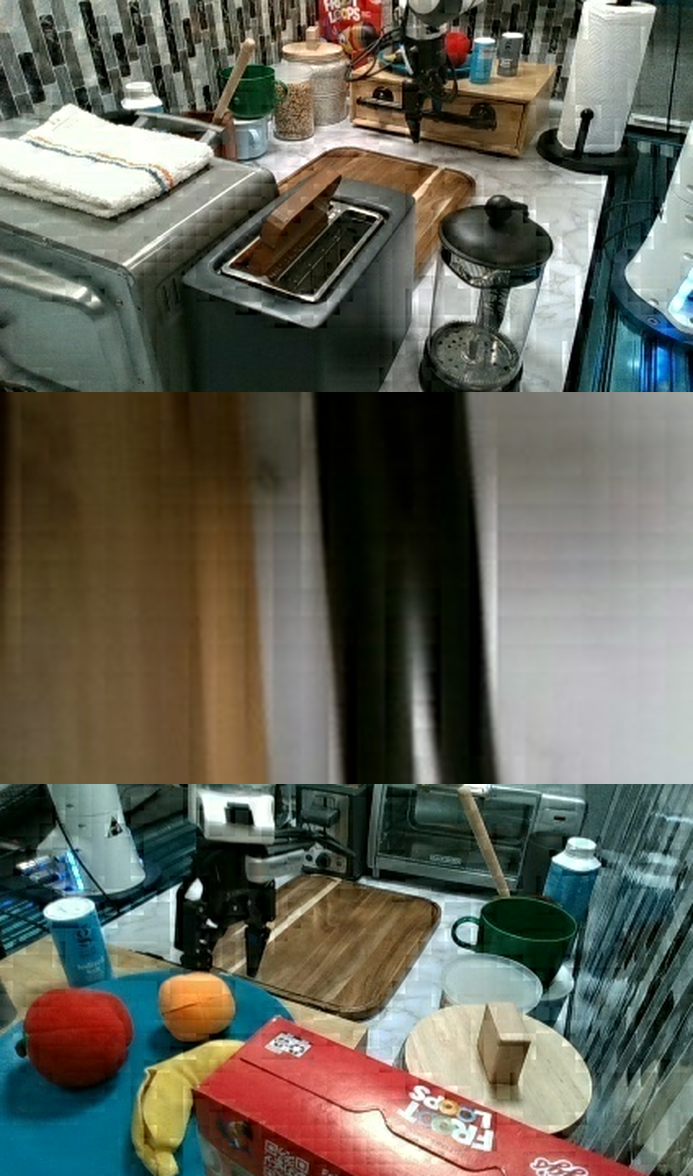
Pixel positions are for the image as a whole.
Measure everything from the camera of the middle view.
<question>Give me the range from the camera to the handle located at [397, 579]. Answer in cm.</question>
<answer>Around 13.6cm</answer>
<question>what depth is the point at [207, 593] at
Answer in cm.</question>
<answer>Around 20.5cm</answer>
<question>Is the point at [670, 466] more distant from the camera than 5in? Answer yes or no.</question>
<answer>Yes</answer>
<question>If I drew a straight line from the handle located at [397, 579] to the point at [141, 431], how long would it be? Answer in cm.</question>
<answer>Around 6.4cm</answer>
